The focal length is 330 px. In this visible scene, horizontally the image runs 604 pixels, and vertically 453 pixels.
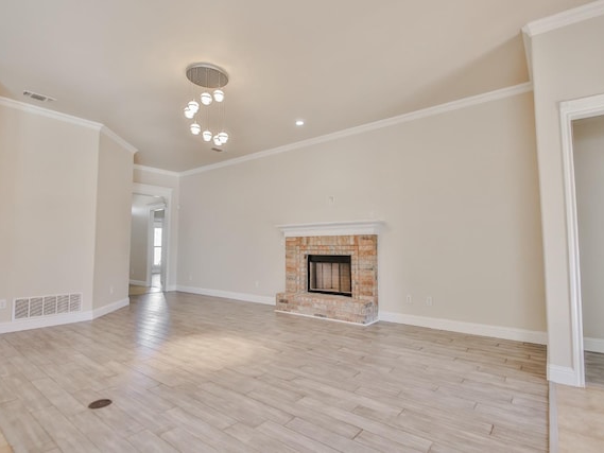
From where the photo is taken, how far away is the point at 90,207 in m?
5.45

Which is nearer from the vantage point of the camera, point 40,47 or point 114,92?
point 40,47

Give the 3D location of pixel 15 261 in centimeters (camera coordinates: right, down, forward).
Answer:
(-400, 49, 470)

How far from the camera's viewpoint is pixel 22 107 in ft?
15.7

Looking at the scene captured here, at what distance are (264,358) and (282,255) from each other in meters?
3.08

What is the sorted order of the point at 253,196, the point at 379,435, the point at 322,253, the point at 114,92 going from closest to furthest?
the point at 379,435 < the point at 114,92 < the point at 322,253 < the point at 253,196

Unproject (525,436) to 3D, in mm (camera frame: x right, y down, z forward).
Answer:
(1401, 1313, 1990)

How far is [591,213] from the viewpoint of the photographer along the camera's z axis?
3548 mm

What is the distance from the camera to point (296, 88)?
4.17 m

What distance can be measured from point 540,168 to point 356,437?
2.76 metres

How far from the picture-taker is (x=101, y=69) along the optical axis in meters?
3.76

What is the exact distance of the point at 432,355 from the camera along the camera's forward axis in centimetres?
347

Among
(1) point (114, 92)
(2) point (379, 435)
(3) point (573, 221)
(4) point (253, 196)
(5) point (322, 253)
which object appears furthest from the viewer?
(4) point (253, 196)

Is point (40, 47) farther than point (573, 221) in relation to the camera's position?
Yes

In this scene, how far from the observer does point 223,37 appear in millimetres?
3153

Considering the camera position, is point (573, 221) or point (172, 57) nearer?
point (573, 221)

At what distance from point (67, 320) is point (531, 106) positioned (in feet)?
23.5

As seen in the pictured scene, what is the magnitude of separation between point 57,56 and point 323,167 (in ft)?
12.8

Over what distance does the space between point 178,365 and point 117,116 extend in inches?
154

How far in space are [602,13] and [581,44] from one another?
259 mm

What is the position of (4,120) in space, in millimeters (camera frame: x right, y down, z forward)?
(-4102, -1467, 4644)

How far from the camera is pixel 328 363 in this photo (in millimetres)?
3305

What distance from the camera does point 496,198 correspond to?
13.6ft
